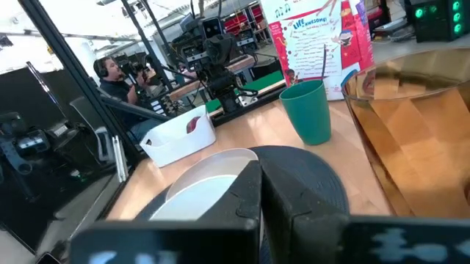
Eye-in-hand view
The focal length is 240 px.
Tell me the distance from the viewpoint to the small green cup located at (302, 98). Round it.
Its depth is about 39cm.
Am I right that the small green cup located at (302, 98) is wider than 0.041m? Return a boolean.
true
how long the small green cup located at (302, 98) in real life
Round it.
It's 12cm long.
